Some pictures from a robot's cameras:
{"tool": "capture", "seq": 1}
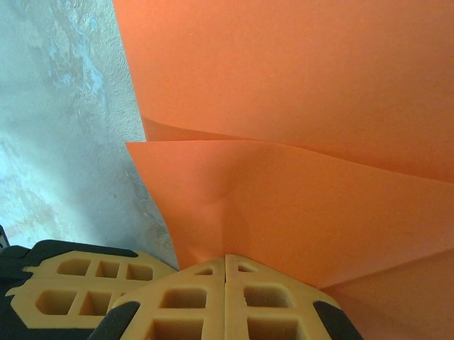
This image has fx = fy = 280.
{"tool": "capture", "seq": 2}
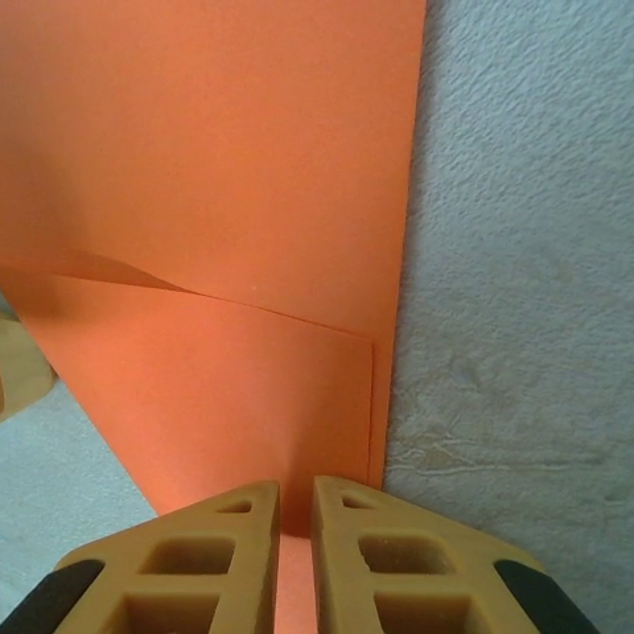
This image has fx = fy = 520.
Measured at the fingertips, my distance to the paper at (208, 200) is 5.6 cm.
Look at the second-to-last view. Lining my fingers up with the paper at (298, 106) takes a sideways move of 1.4 cm right.
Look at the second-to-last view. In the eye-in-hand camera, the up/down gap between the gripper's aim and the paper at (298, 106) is 5.8 cm up.
